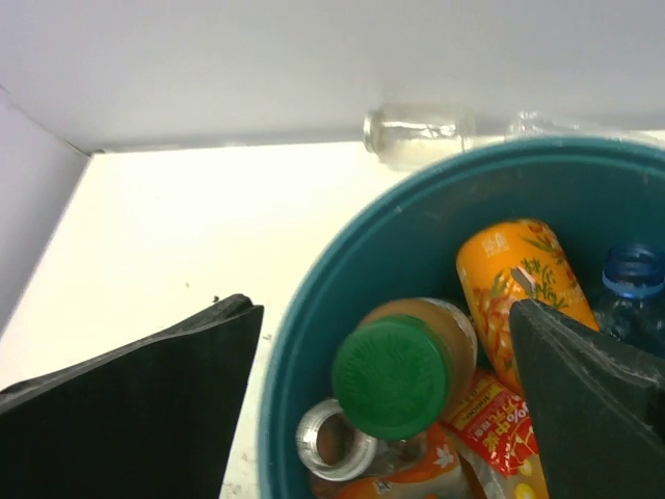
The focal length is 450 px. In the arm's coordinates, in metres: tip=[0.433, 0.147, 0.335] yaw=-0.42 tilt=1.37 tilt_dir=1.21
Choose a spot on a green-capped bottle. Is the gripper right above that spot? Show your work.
Green-capped bottle: at (396, 374)
Going straight down, the gripper lands at: (389, 310)
Error right in the picture ≈ 0.002 m
Error up in the picture ≈ -0.021 m
Picture right, in the arm's axes = (cos(yaw), sin(yaw)) = (cos(-0.42), sin(-0.42)) = (0.913, -0.408)
Picture up, in the arm's axes = (-sin(yaw), cos(yaw)) = (0.408, 0.913)
Move = error right · picture right + error up · picture up = 0.002 · (0.913, -0.408) + (-0.021) · (0.408, 0.913) = (-0.007, -0.020) m
Goal = tip + move = (0.433, 0.147) + (-0.007, -0.020) = (0.426, 0.127) m
Length of the move = √((-0.007)² + (-0.020)²) = 0.021 m
Lined up (within 0.02 m)? 0.021 ≥ 0.02, so no
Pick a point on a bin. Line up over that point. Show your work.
Bin: at (579, 197)
Going straight down, the gripper lands at: (389, 310)
Error right in the picture ≈ 0.080 m
Error up in the picture ≈ 0.080 m
Picture right, in the arm's axes = (cos(yaw), sin(yaw)) = (cos(-0.42), sin(-0.42)) = (0.913, -0.408)
Picture up, in the arm's axes = (-sin(yaw), cos(yaw)) = (0.408, 0.913)
Move = error right · picture right + error up · picture up = 0.080 · (0.913, -0.408) + 0.080 · (0.408, 0.913) = (0.106, 0.040) m
Goal = tip + move = (0.433, 0.147) + (0.106, 0.040) = (0.539, 0.187) m
Length of the move = √(0.106² + 0.040²) = 0.113 m
Lined up to begin with (within 0.02 m)? 0.113 ≥ 0.02, so no
